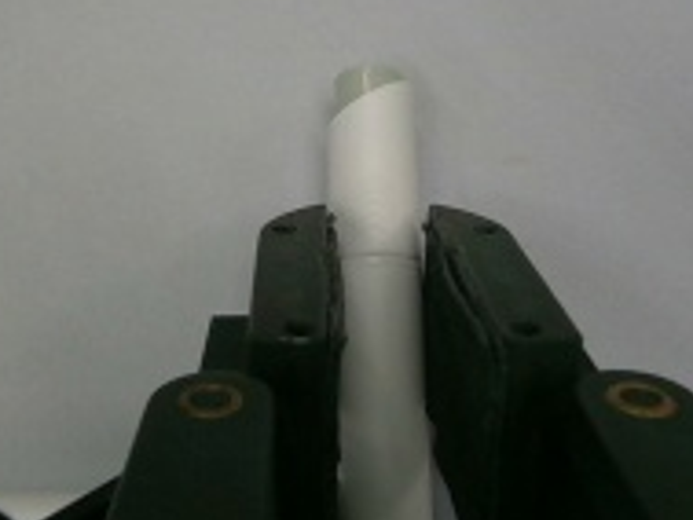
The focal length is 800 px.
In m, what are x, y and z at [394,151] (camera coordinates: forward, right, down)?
(0.095, 0.006, -0.013)

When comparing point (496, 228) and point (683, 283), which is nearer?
point (496, 228)

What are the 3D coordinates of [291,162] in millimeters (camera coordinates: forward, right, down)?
(120, -8, -15)

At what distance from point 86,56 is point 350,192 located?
5.6 centimetres

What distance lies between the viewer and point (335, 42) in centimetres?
12.5

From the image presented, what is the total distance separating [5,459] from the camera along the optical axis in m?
0.11

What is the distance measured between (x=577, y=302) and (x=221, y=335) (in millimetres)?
55

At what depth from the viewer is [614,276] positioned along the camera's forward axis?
11.7 cm

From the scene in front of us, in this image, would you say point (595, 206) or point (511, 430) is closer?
point (511, 430)

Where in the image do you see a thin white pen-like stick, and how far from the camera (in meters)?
[372, 166], 0.094 meters

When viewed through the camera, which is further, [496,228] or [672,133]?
[672,133]

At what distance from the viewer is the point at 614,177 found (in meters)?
0.12

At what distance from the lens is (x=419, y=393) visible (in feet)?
0.30

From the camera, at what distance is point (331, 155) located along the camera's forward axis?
0.11 metres

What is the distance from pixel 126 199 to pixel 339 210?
0.129 feet

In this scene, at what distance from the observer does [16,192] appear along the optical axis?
0.385 feet

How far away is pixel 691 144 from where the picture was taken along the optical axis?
0.400 feet

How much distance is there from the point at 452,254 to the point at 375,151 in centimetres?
1.7
